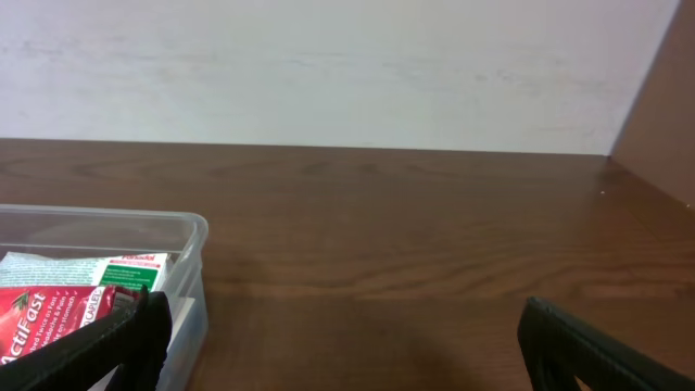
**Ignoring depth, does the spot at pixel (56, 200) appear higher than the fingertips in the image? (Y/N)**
Y.

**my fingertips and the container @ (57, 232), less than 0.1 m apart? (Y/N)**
N.

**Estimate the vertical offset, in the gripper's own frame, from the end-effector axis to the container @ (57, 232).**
Down 0.059 m.

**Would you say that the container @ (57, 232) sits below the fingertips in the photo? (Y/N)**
N.

